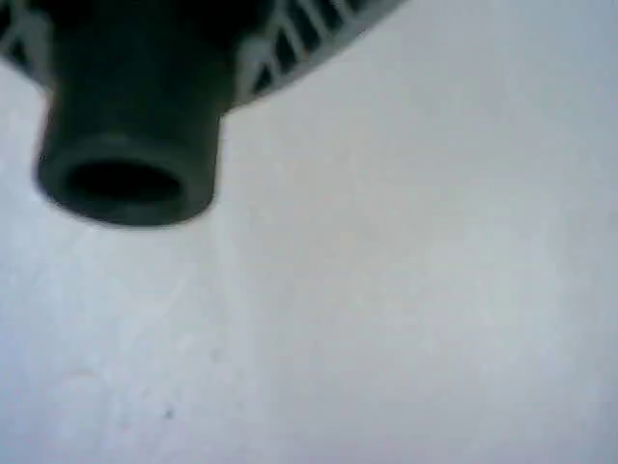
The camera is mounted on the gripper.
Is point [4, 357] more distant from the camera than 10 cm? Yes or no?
Yes
